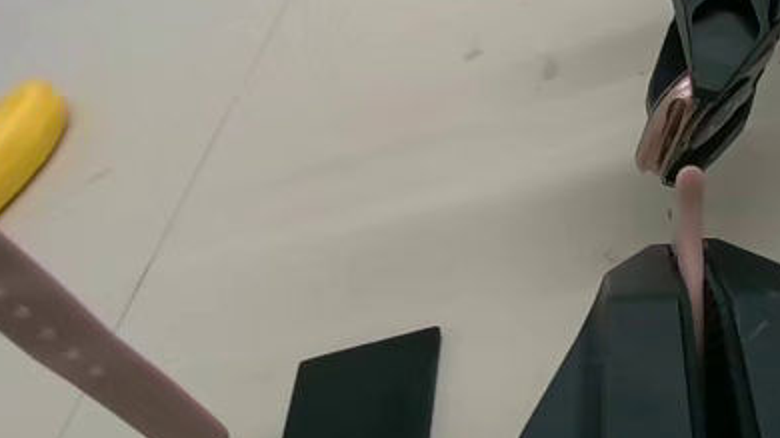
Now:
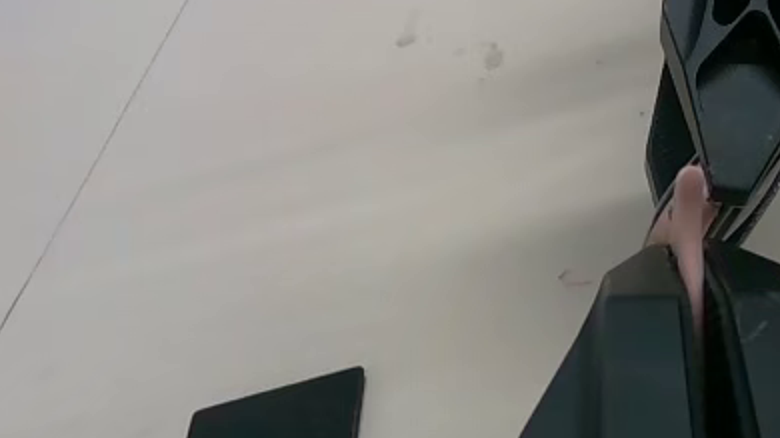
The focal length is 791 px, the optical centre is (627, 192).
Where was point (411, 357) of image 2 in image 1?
[479, 320]
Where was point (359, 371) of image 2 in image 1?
[435, 330]
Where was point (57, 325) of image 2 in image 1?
[180, 294]
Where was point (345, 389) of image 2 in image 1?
[424, 345]
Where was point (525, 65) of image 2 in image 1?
[577, 76]
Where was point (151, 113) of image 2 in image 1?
[250, 117]
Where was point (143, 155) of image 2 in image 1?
[245, 153]
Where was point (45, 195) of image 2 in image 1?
[162, 187]
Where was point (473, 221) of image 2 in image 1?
[532, 209]
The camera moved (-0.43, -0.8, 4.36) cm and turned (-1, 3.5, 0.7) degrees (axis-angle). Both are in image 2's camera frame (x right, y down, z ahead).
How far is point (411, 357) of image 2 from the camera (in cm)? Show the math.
Match in image 1: (479, 320)
Lens distortion: small
Without the rotation = (479, 320) rotated by (1, -3.5, -0.7) degrees = (430, 310)
Parallax in y = 310 - 357 = -47 px
Pixels from centre = 310 - 192 = 118 px
Depth = (focal length · move down - pixels from centre · move ahead) / parallax = (791 · (-0.8) - 118 · 4.36) / (-47) = (-632.8 - 514.48) / (-47) = -1147.28 / (-47) = 24.4 cm
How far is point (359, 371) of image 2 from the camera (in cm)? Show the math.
Match in image 1: (435, 330)
Lens distortion: small
Without the rotation = (435, 330) rotated by (1, -3.5, -0.7) degrees = (385, 321)
Parallax in y = 321 - 371 = -50 px
Pixels from centre = 321 - 192 = 129 px
Depth = (focal length · move down - pixels from centre · move ahead) / parallax = (791 · (-0.8) - 129 · 4.36) / (-50) = (-632.8 - 562.44) / (-50) = -1195.24 / (-50) = 23.9 cm
